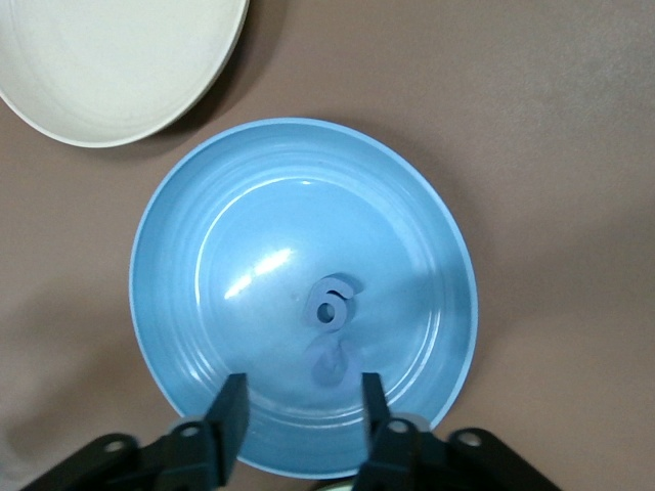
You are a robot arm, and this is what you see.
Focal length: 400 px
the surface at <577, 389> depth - 0.204 m
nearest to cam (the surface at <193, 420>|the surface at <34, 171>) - The surface at <193, 420>
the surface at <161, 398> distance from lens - 0.270 m
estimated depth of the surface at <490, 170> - 0.201 m
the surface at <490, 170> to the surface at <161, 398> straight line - 0.254 m
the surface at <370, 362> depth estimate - 0.220 m
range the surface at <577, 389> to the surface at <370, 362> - 0.108 m
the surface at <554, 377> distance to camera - 0.206 m
